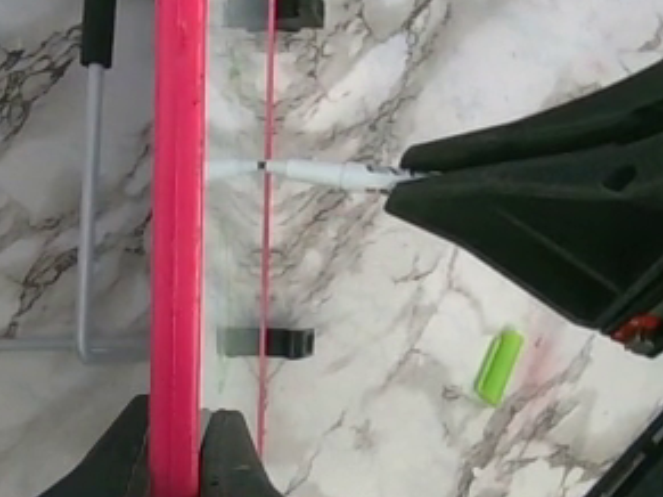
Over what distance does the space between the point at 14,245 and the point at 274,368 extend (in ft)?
0.459

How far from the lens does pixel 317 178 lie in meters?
0.321

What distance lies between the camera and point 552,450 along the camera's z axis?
544mm

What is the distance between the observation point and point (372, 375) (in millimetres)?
465

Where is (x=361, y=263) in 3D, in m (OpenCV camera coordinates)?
(0.014, 0.008, 0.458)

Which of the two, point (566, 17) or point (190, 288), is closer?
point (190, 288)

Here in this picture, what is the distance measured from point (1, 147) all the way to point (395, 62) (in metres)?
0.207

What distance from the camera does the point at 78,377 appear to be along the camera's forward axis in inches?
14.59

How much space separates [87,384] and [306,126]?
0.161m

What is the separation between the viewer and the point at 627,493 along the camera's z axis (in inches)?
23.10

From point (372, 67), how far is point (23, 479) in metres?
0.259

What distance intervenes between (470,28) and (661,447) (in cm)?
30.2

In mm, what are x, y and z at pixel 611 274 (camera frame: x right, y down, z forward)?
(86, 9, 291)

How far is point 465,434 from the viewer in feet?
1.651

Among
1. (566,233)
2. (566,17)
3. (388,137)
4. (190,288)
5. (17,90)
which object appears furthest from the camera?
(566,17)

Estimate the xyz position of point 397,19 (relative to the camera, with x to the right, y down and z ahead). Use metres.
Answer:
(0.032, -0.114, 0.466)

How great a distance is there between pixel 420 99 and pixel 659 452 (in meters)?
0.294

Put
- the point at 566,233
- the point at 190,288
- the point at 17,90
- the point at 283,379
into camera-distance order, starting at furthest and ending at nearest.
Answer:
the point at 283,379
the point at 17,90
the point at 566,233
the point at 190,288

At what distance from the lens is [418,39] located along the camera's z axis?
0.474 meters

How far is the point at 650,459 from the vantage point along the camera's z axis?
0.595 metres

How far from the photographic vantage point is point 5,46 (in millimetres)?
351

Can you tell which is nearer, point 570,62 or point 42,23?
point 42,23

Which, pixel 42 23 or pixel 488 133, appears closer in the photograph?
pixel 488 133
